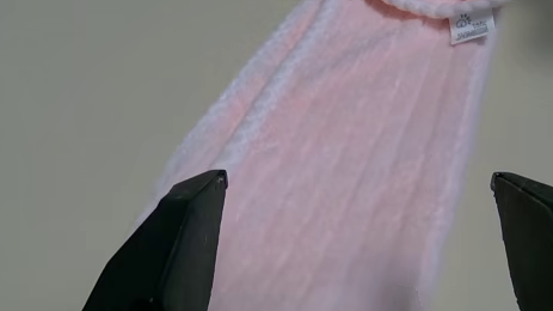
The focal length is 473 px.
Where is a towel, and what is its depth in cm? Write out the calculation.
Location: (351, 147)
Opposite edges: (215, 101), (462, 177)
Size in the image = sqrt((462 - 215)**2 + (177 - 101)**2) = 258 px
True size ~ 13.1 cm
Depth = focal length * true size / size in the image = 473 * 13.1 / 258 = 24.0 cm
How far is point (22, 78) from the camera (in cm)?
26.1
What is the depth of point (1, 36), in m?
0.284
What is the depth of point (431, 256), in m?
0.197
